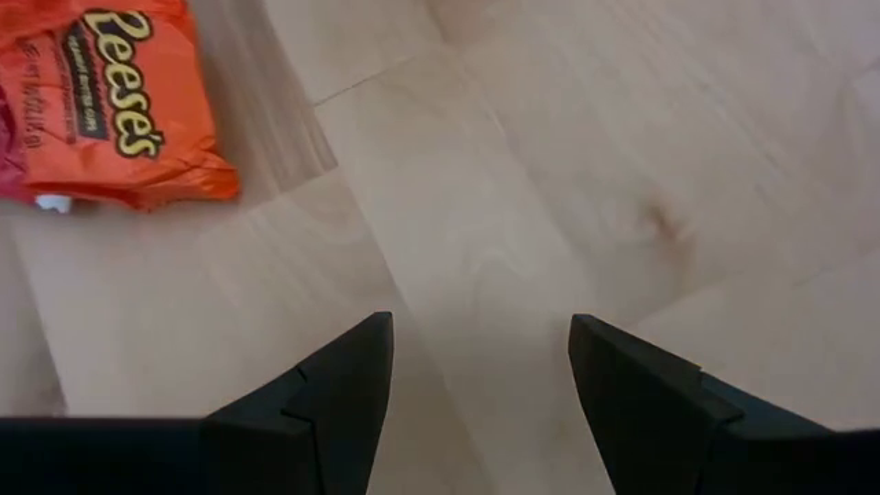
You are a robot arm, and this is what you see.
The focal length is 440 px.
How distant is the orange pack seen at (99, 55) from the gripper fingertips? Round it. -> 12 centimetres away.
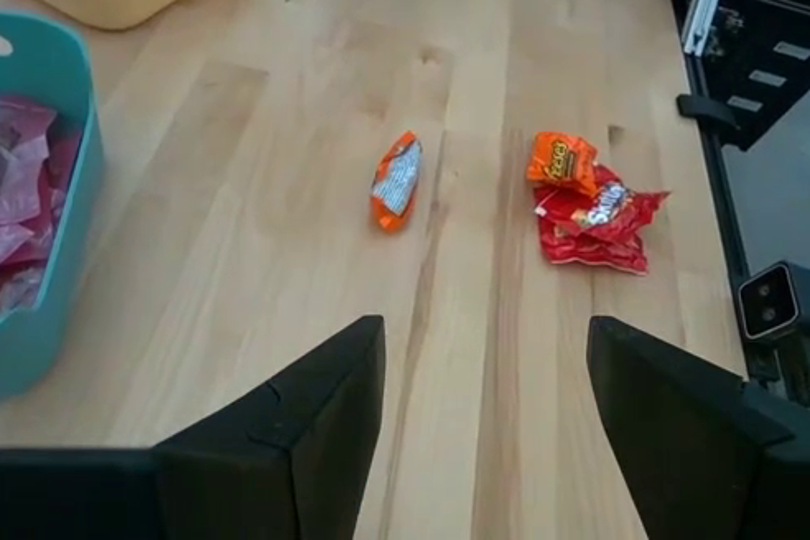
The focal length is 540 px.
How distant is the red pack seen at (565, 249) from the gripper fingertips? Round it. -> 28 centimetres away.
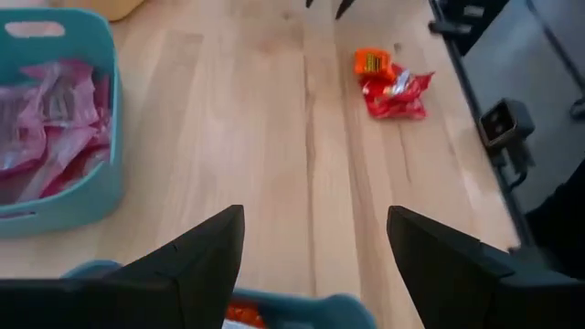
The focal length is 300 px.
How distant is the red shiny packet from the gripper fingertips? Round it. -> 31 centimetres away.
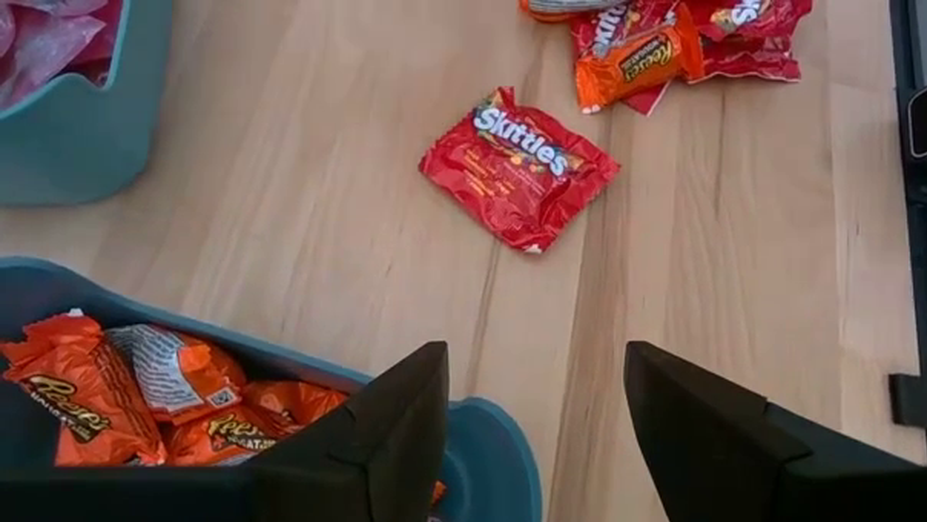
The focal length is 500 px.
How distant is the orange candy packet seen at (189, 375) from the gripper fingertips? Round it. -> 14 centimetres away.
